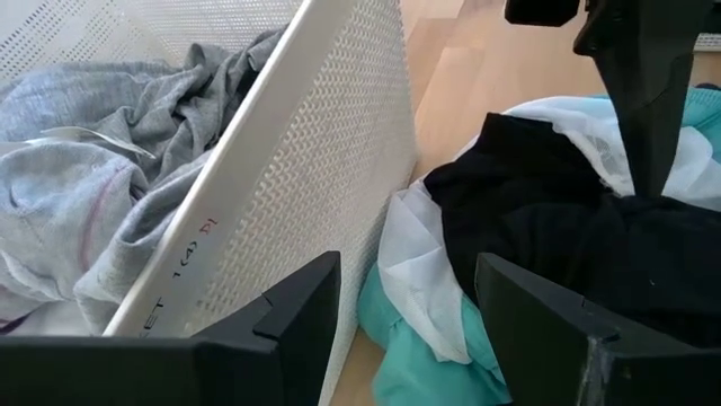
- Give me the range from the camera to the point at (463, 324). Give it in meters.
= 0.185
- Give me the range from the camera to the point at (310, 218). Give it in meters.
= 0.173
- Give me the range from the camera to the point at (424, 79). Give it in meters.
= 0.397
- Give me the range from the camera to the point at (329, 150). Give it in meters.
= 0.174
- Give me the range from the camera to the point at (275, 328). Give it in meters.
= 0.063
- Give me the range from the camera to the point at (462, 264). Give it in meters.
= 0.200
